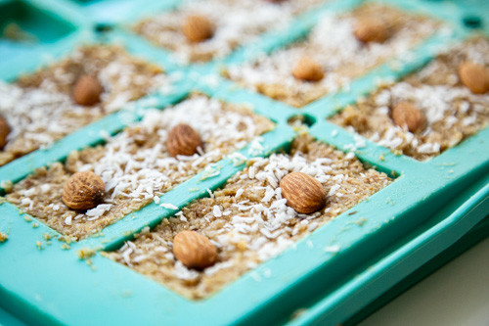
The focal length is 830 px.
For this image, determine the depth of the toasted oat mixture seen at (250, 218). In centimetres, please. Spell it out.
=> Thirty-four centimetres.
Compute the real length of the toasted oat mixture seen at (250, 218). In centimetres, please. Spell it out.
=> Ten centimetres.
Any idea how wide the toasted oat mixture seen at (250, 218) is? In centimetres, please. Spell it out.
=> Four centimetres.
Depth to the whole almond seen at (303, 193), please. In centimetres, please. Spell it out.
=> Thirty-five centimetres.
